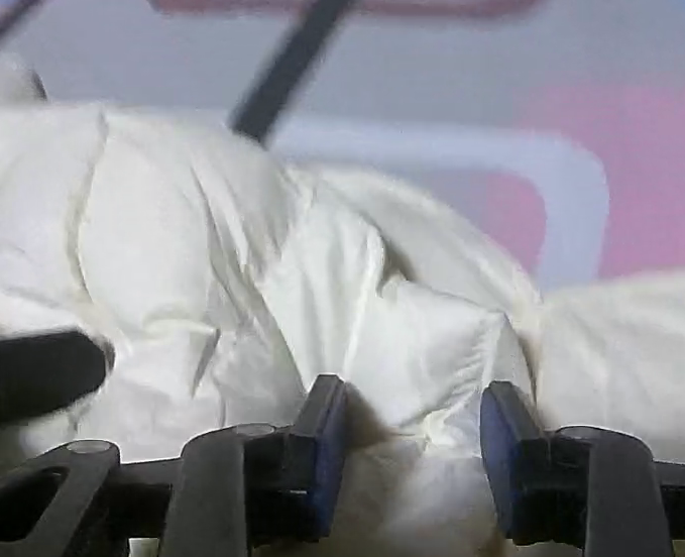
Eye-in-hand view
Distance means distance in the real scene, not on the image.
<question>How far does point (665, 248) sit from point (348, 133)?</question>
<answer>Looks like 13.1 centimetres.</answer>
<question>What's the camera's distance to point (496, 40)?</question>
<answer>Its depth is about 32.1 centimetres.</answer>
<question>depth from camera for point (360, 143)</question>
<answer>Around 29.0 centimetres.</answer>
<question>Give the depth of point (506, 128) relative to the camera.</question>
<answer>Its depth is about 28.2 centimetres.</answer>
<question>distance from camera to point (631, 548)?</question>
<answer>7.0 centimetres, roughly.</answer>
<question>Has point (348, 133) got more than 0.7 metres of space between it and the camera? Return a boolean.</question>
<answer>false</answer>
